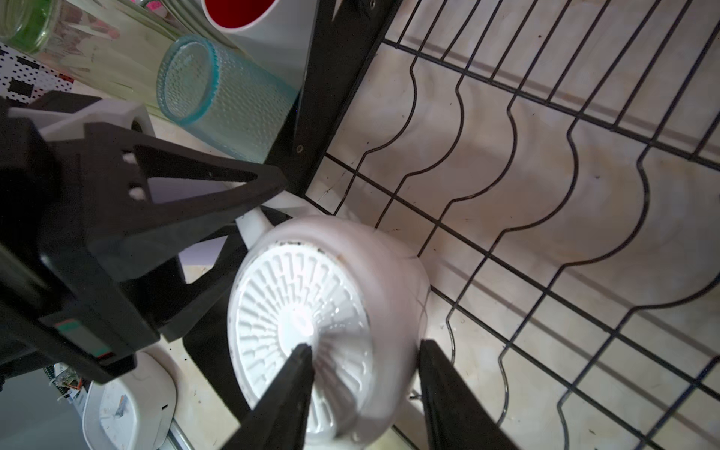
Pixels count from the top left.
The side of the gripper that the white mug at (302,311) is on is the left.
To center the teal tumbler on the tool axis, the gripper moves 3.6 inches left and 3.1 inches up.
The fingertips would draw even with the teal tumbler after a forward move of 4.4 inches.
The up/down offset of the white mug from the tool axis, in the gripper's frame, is 0.6 inches up.
